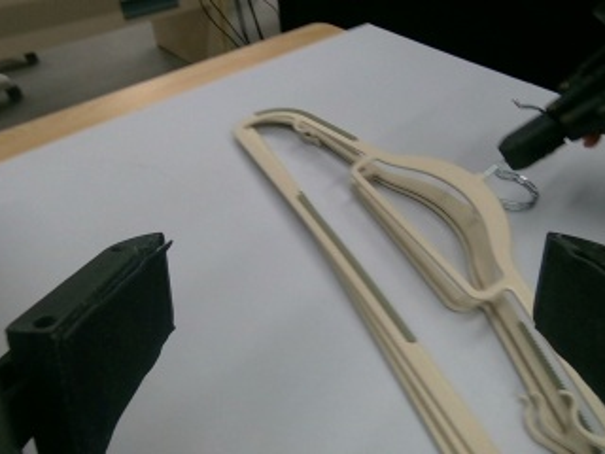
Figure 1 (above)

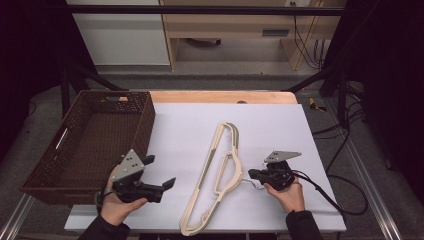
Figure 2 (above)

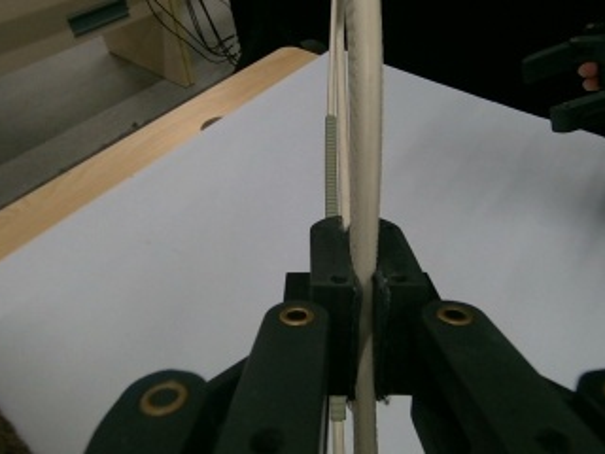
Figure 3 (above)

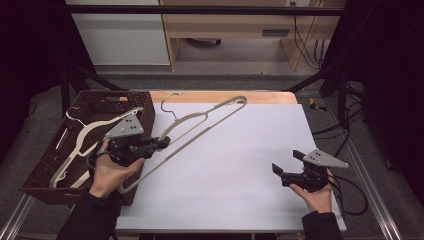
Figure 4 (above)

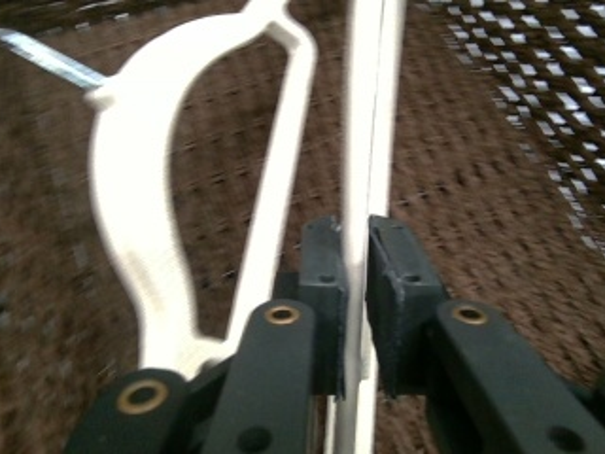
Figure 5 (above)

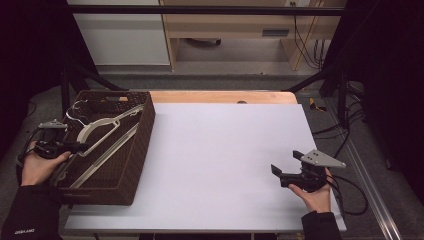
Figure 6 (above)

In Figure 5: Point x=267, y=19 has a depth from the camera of 18.4cm.
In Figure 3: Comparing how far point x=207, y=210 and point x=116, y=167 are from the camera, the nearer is point x=207, y=210.
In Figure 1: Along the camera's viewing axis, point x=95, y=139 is 41.8cm out.
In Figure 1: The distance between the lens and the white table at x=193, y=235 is 32.6cm.
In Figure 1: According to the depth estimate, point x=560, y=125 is 29.9cm from the camera.
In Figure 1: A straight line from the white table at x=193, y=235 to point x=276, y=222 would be 6.7cm long.
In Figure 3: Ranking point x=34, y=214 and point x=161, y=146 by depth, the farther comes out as point x=161, y=146.
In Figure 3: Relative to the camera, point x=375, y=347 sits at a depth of 8.2cm.
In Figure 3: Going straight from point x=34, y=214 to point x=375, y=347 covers 49.3cm.
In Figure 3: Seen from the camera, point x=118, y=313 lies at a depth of 35.6cm.
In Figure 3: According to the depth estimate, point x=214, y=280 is 37.4cm from the camera.
